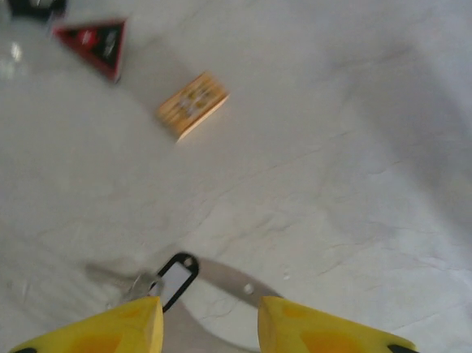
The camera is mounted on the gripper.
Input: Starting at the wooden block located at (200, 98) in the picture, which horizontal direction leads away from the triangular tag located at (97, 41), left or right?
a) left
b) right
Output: b
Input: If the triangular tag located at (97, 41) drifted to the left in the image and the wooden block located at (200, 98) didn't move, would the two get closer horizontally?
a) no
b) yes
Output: a
